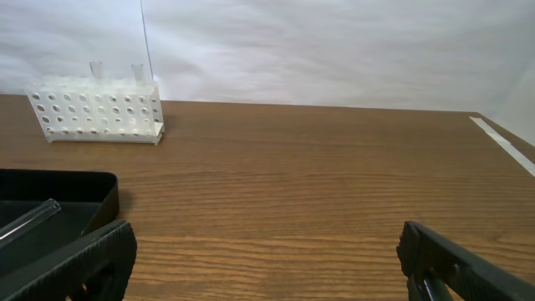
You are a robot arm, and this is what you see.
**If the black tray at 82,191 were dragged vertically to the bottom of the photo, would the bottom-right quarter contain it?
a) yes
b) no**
b)

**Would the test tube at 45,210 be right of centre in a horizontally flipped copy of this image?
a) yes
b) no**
a)

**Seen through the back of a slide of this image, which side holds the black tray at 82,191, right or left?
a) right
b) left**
a)

